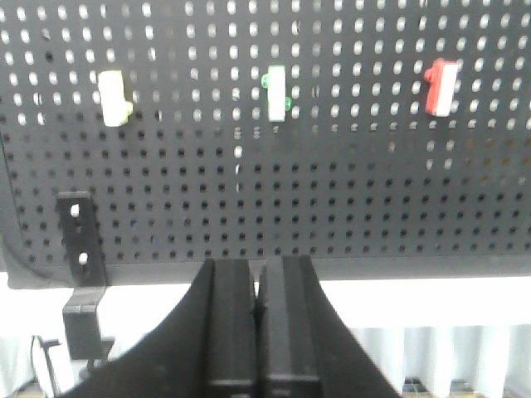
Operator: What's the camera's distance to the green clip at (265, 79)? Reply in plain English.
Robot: 32.1 centimeters or so.
